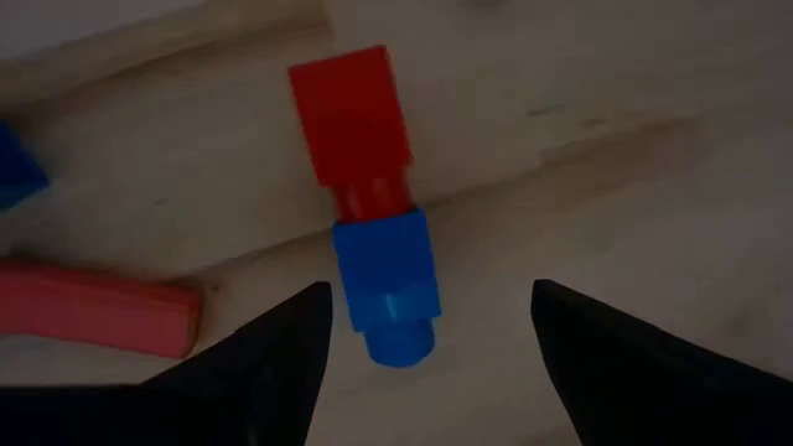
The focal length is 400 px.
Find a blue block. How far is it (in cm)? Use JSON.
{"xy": [384, 248], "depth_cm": 13.4}
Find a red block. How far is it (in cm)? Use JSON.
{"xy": [72, 305], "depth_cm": 14.4}
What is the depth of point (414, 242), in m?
0.14
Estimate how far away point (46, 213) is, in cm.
15.2
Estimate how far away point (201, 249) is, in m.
0.16
